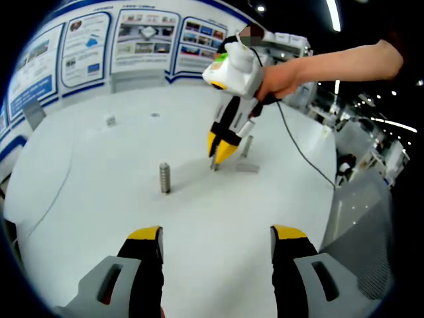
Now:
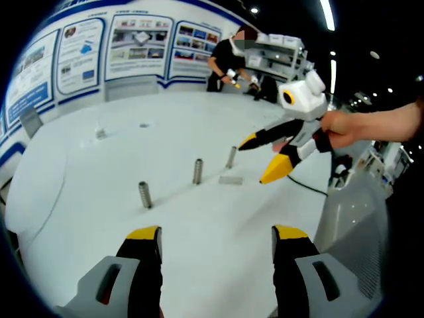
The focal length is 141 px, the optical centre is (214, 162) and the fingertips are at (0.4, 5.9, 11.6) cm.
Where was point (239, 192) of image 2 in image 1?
[257, 180]
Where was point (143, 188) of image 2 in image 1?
[165, 170]
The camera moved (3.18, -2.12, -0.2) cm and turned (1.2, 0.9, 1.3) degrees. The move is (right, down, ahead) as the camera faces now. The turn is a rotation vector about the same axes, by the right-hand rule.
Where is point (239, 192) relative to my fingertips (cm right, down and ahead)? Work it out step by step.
Match in image 1: (257, 180)
Lens distortion: small
Without the rotation = (257, 180) rotated by (-1.2, -0.9, -1.3) degrees = (255, 182)
Disparity in x = 255 - 239 = 16 px
Pixels from centre = 255 - 214 = 41 px
Depth = (focal length * move right - pixels from centre * move ahead) / disparity = (141 * 3.18 - 41 * (-0.2)) / 16 = (448.38 - (-8.2)) / 16 = 456.58 / 16 = 28.5 cm
Right of the camera: about 5.3 cm
Down from the camera: about 6.3 cm
From the fingertips = (right, down, depth) - fingertips = (5.3, 6.3, 28.5) - (0.4, 5.9, 11.6) = (4.9, 0.4, 16.9) cm
Would the fingertips close on that exact spot? no
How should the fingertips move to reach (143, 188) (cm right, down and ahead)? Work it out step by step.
Match in image 1: (165, 170)
Lens distortion: too large to triangulate
Depth by eye: about 18.6 cm
Right of the camera: about -10.5 cm
Down from the camera: about 3.9 cm
From the fingertips = (right, down, depth) - fingertips = (-10.5, 3.9, 18.6) - (0.4, 5.9, 11.6) = (-10.9, -2.0, 7.0) cm
Would the fingertips close on that exact spot? no
